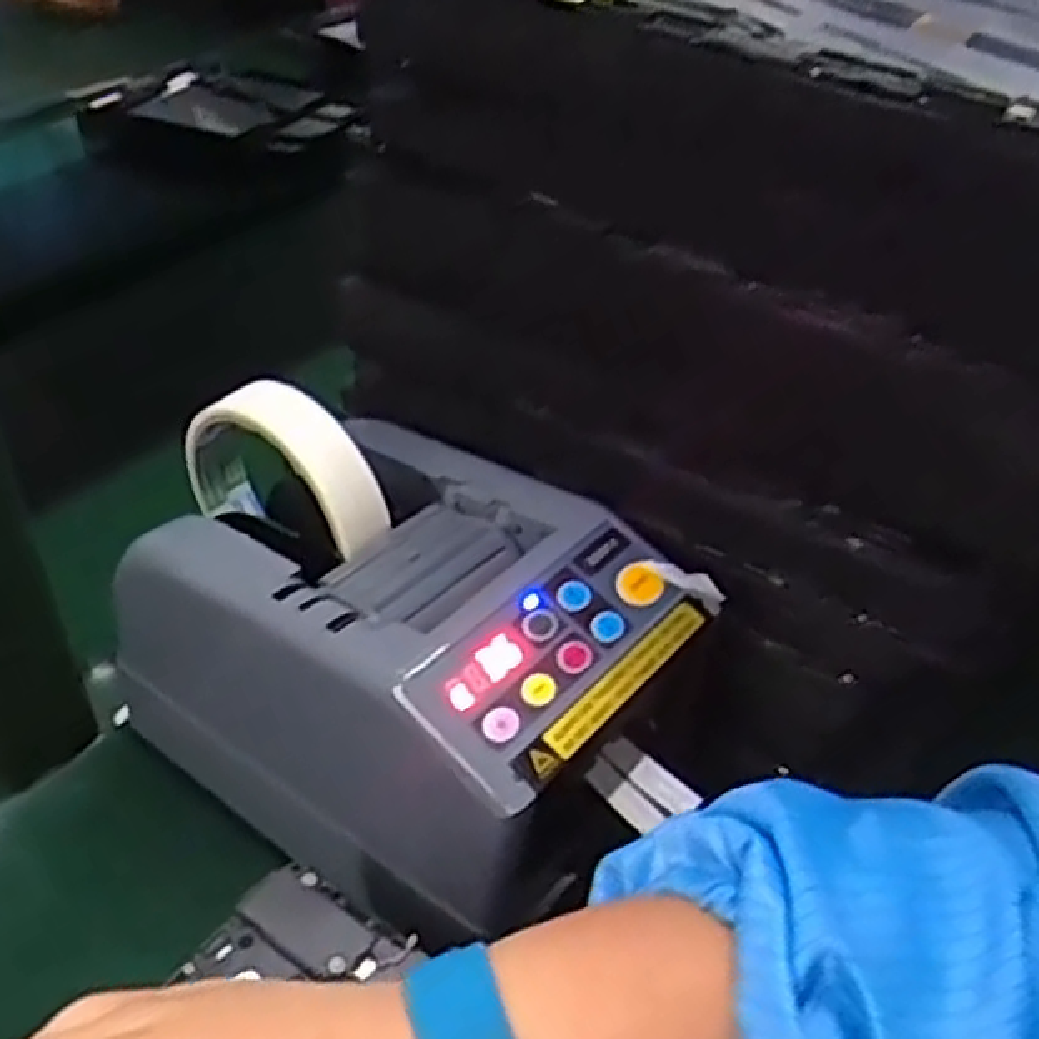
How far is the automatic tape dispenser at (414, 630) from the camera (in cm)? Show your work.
Endpoints: (117, 567), (623, 830)
Physical span ≈ 19.5 cm
Span in pixels = √((623 − 117)² + (830 − 567)²) = 570 px
Focal length ≈ 1140 px
Distance from the camera = focal length × physical span ÷ span in pixels = 1140 × 19.5 ÷ 570 = 39.0 cm
